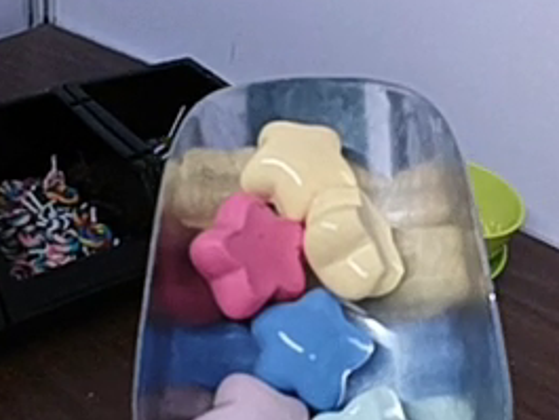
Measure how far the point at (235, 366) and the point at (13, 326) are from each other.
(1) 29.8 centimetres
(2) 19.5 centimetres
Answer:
(1)
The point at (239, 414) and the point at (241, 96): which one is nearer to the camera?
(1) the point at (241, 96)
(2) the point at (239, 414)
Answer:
(2)
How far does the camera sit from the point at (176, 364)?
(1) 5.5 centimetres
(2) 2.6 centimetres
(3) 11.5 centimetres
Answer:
(3)
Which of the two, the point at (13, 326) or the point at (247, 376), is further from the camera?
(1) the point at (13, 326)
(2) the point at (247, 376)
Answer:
(1)
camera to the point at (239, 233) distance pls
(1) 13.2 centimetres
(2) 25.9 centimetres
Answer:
(1)
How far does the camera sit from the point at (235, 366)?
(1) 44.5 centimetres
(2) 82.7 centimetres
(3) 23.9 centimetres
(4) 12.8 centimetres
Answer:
(4)
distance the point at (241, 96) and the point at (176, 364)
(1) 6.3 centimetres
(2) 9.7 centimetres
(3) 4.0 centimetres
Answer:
(1)
